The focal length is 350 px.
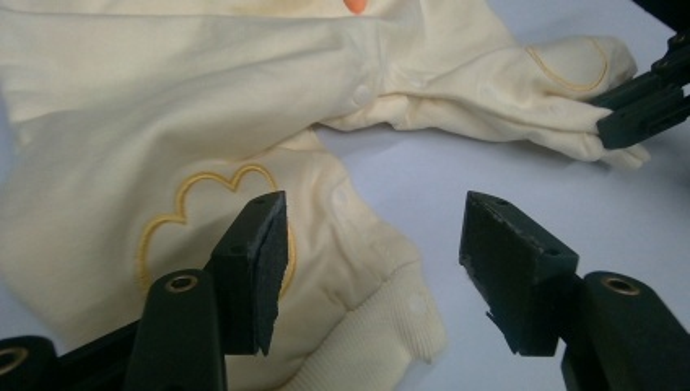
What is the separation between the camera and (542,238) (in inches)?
2.92

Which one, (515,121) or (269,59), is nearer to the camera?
(269,59)

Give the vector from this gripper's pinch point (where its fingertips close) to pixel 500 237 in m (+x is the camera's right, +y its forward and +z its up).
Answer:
(0.026, -0.029, -0.003)

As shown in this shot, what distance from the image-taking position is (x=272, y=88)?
0.140 metres

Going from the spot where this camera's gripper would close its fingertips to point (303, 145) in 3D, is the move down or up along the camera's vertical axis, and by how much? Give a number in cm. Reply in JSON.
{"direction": "up", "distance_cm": 3.0}

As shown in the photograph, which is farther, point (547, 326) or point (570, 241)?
point (570, 241)

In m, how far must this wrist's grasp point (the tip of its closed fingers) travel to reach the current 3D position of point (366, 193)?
0.065

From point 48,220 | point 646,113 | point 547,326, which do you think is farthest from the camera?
point 646,113

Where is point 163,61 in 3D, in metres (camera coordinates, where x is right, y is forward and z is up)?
(-0.078, 0.152, 0.058)

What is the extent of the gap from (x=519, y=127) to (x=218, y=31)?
0.166 meters

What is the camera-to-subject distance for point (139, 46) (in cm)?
15.0

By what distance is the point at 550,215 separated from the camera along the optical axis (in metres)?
0.202

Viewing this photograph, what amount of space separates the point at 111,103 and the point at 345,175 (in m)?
0.096

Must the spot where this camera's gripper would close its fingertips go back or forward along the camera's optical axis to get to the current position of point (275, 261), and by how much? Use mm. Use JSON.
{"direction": "back", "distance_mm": 25}

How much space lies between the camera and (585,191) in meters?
0.220

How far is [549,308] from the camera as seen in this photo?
71mm

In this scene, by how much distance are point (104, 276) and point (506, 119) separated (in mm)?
197

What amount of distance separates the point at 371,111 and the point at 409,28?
7.8 centimetres

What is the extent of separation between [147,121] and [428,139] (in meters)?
0.146

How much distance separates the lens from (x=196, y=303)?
6.0cm

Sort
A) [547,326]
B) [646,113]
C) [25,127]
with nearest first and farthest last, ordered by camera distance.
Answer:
[547,326] → [25,127] → [646,113]

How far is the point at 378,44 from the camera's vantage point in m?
0.178

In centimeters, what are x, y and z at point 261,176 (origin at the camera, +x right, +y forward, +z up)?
(-3.5, 14.9, 0.8)

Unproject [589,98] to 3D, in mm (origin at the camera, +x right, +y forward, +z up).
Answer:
(149, 211, 58)

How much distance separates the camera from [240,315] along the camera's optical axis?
7.0 cm

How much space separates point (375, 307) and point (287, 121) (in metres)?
0.083

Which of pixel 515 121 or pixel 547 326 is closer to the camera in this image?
pixel 547 326
